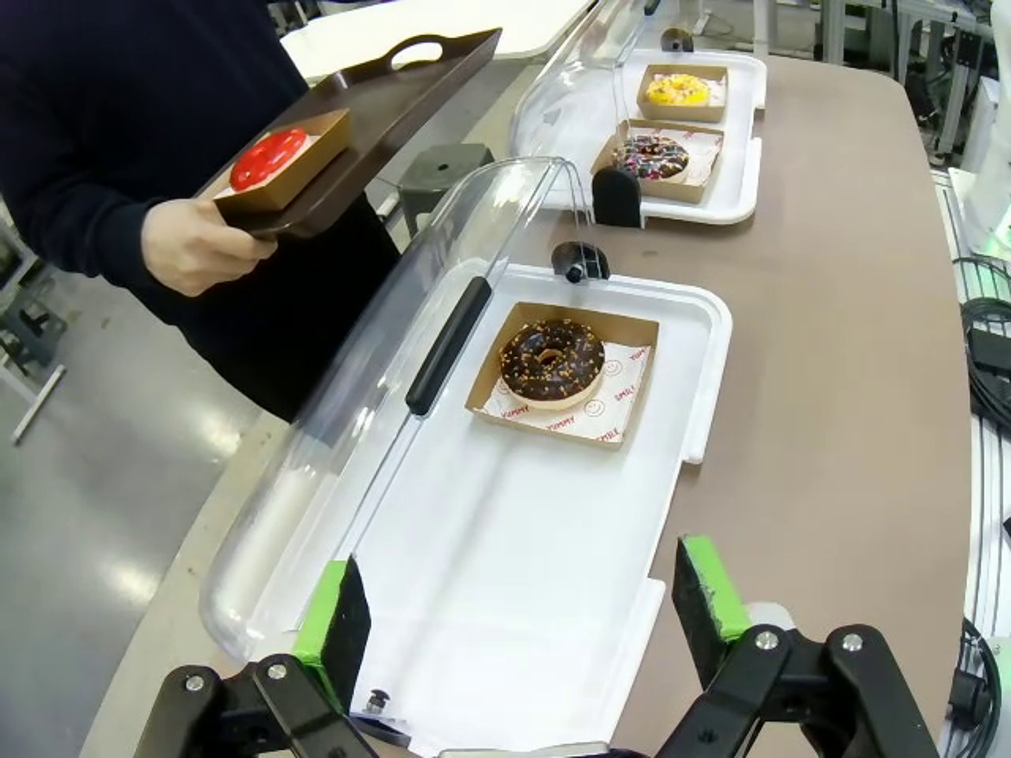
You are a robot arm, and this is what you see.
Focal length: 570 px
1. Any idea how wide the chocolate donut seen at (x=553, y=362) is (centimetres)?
It's about 8.9 centimetres across.
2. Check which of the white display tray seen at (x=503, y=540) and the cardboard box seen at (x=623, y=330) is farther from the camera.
Farther: the cardboard box
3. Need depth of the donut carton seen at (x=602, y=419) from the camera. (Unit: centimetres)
48.1 centimetres or so.
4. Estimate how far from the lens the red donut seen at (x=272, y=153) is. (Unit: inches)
It's roughly 16.3 inches from the lens.
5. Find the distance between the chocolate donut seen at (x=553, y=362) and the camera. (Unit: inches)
Roughly 19.3 inches from the viewpoint.
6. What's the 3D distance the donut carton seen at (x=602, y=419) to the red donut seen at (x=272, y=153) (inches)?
About 14.0 inches.
